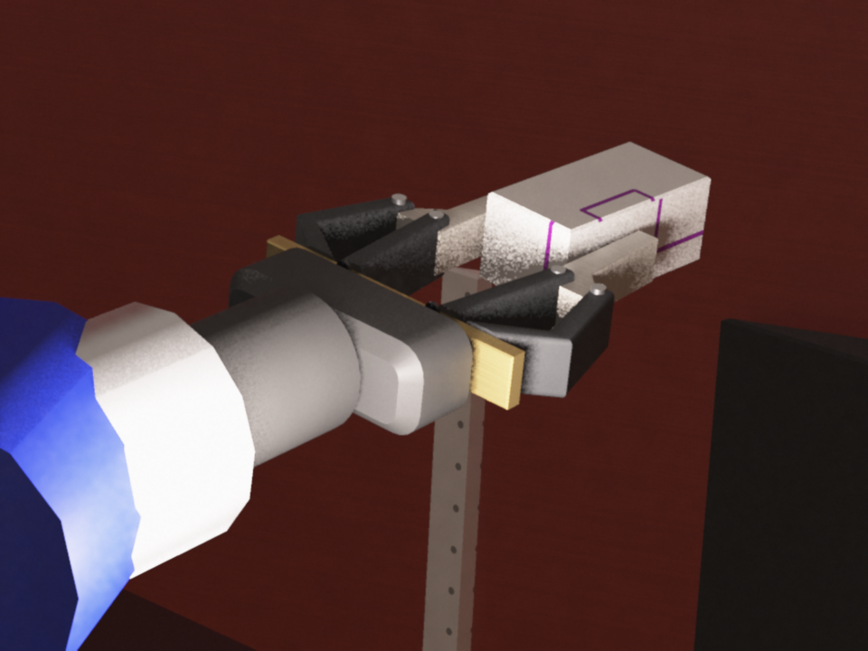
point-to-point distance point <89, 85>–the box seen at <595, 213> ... 2556 mm
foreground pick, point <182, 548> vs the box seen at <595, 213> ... point <182, 548>
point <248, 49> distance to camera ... 3290 mm
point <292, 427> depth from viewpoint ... 773 mm
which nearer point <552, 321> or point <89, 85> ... point <552, 321>
